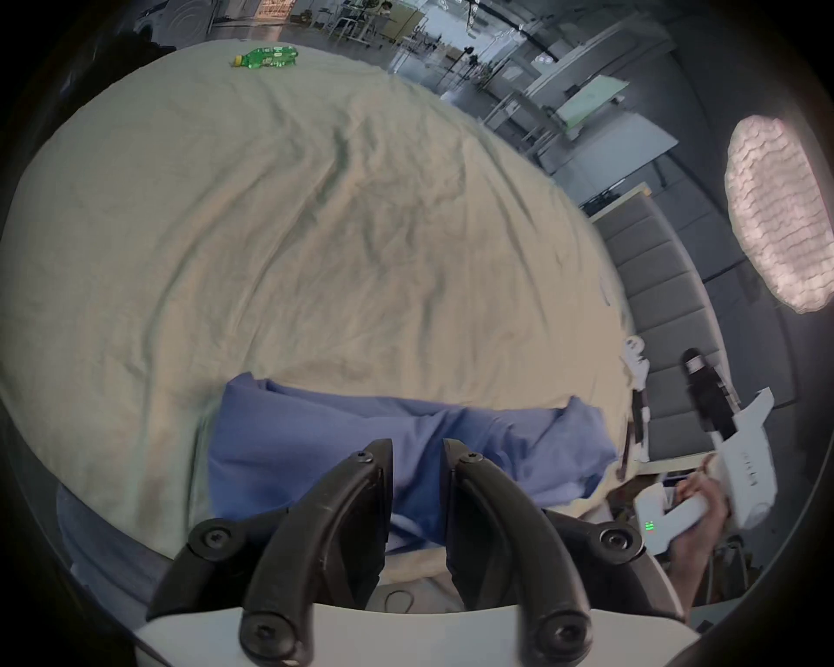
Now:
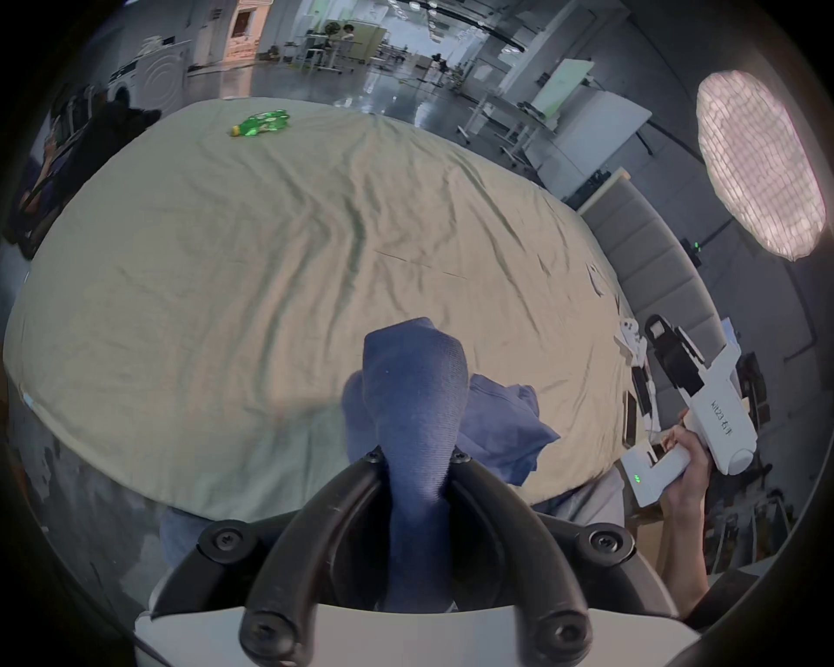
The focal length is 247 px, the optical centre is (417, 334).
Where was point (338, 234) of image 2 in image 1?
[313, 159]
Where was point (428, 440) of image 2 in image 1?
moved
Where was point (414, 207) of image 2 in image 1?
[418, 156]
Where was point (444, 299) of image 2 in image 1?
[439, 261]
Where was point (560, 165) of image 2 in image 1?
[573, 175]
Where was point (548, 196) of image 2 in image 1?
[563, 194]
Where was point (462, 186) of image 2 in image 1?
[477, 155]
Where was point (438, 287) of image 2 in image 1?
[433, 245]
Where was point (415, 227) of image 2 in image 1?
[416, 174]
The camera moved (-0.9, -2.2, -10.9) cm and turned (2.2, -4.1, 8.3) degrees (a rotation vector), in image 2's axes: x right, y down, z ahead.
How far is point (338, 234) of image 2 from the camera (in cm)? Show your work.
In image 1: (313, 159)
Lens distortion: too large to triangulate
Depth by eye ≈ 34.9 cm
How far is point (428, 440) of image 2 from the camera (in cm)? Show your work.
In image 1: it moved, so can't triangulate
Depth by eye ≈ 8.7 cm
